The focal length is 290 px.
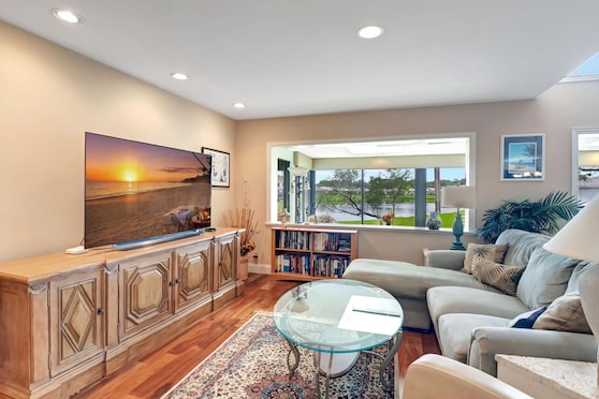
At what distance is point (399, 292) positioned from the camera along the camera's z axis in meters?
2.65

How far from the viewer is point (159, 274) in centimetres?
247

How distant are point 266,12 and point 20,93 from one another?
69.9 inches

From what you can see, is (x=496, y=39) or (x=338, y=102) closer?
(x=496, y=39)

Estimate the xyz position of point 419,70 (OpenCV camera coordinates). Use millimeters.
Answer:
(1096, -1185, 2625)

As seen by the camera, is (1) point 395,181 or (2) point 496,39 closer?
(2) point 496,39

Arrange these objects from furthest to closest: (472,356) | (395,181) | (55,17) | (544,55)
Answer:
(395,181)
(544,55)
(55,17)
(472,356)

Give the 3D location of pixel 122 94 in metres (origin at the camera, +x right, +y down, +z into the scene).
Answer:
(-1.66, -0.98, 2.70)

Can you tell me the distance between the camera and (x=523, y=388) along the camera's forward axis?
3.91ft

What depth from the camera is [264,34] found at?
205cm

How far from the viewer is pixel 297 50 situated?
2.28m

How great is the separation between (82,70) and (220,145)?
1.97m

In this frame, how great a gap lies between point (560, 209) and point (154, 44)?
4.31 metres

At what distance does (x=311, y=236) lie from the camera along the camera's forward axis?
4.07 metres

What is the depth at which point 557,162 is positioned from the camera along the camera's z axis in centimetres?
336

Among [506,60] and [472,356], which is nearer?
[472,356]

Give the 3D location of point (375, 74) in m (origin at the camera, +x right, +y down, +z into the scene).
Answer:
(0.72, -1.19, 2.73)

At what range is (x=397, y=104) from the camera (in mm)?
3688

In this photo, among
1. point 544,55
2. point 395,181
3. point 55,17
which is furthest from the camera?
point 395,181

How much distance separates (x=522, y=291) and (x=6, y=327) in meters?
3.46

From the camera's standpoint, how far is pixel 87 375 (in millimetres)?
1906

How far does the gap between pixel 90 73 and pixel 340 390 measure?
3108 millimetres

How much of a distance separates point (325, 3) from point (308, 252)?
314 centimetres
